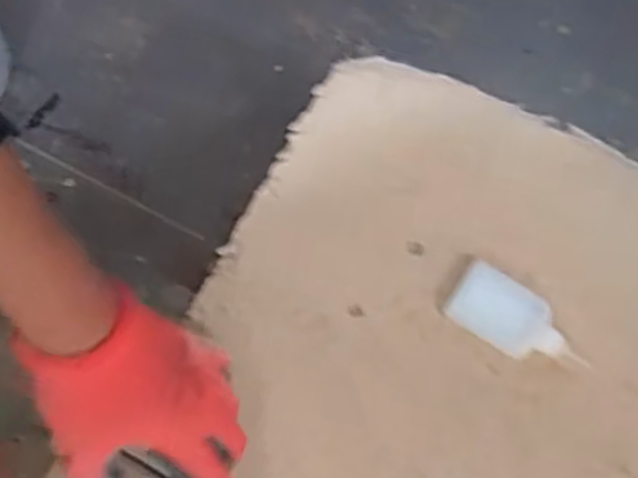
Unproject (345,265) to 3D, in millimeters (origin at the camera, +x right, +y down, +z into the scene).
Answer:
(18, 18, 590)

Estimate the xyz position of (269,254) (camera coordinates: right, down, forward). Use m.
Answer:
(-0.034, 0.011, 0.593)

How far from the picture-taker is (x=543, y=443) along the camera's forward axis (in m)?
0.547

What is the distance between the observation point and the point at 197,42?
60.01 inches

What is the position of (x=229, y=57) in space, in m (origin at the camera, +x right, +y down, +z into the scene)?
(-0.158, -0.322, 1.508)

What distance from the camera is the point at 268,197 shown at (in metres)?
0.606

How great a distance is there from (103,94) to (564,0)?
0.854 m

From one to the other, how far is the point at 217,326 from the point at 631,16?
1.259m

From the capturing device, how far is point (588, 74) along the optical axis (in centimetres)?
152.8

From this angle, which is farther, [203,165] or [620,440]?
[203,165]

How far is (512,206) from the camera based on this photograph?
60.5 centimetres

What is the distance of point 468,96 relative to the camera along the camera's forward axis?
0.631 m

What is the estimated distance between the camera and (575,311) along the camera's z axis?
1.914 feet

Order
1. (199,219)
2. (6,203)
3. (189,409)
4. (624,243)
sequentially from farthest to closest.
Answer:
(199,219) > (624,243) > (189,409) > (6,203)

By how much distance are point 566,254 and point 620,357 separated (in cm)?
7.8

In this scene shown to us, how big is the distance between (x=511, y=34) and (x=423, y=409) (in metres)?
1.135

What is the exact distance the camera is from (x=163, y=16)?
1551 mm

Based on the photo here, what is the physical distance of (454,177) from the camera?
1.998 feet

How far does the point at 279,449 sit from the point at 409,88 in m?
0.278

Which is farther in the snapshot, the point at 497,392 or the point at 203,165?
the point at 203,165

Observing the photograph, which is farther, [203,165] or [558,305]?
[203,165]

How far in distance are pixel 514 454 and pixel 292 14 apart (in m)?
1.141

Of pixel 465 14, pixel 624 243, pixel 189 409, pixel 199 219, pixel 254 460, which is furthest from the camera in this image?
pixel 465 14
